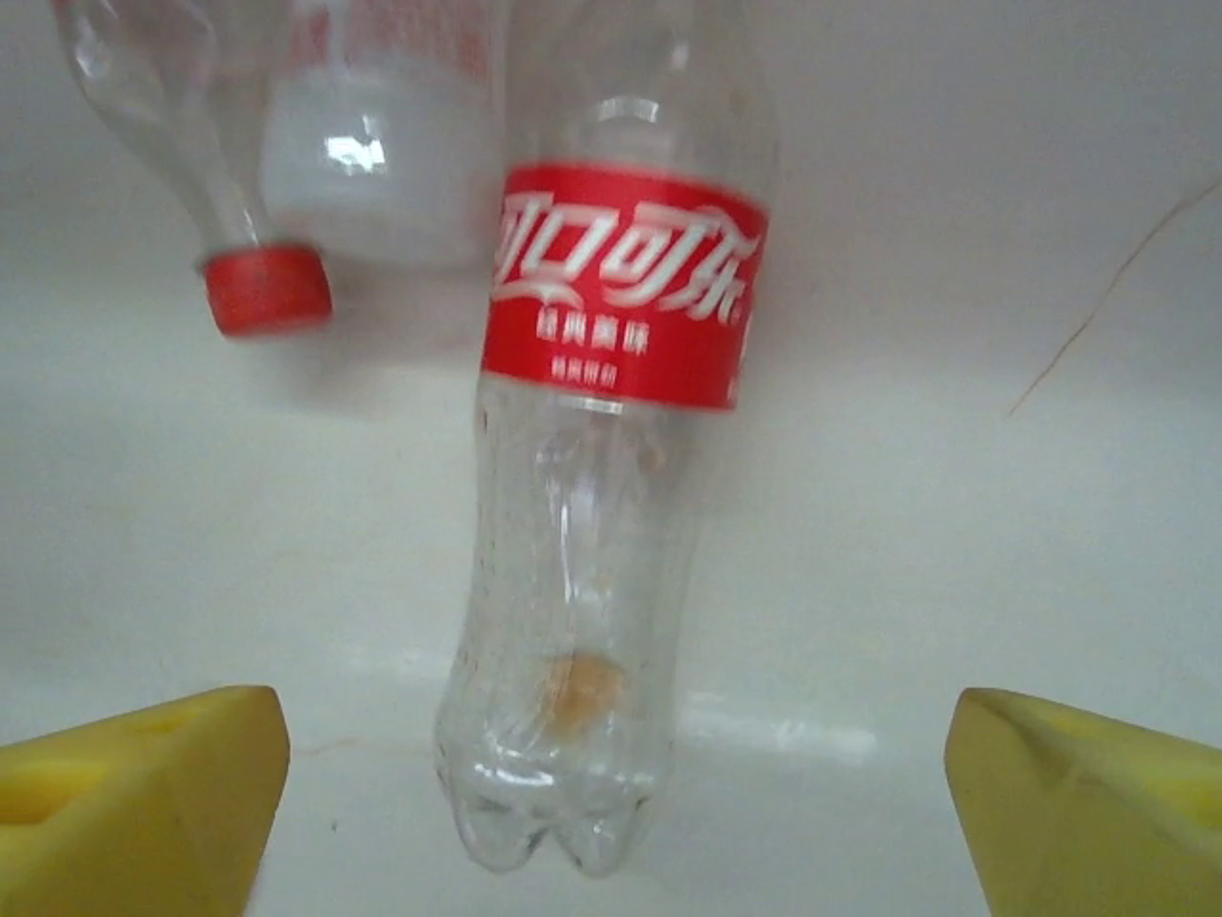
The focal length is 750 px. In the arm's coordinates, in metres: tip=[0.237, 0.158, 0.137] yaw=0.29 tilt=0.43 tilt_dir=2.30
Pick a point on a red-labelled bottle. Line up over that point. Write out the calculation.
Red-labelled bottle: at (642, 125)
Spot straight below the gripper: (699, 544)
Error right in the image ≈ -0.007 m
Error up in the image ≈ 0.095 m
Image right, in the arm's axes = (cos(yaw), sin(yaw)) = (cos(0.29), sin(0.29)) = (0.958, 0.286)
Image up, in the arm's axes = (-sin(yaw), cos(yaw)) = (-0.286, 0.958)
Move = error right · image right + error up · image up = -0.007 · (0.958, 0.286) + 0.095 · (-0.286, 0.958) = (-0.034, 0.089) m
Goal = tip + move = (0.237, 0.158) + (-0.034, 0.089) = (0.203, 0.247) m
Distance to move = √((-0.034)² + 0.089²) = 0.095 m
Already lined up (within 0.02 m)? 0.095 ≥ 0.02, so no
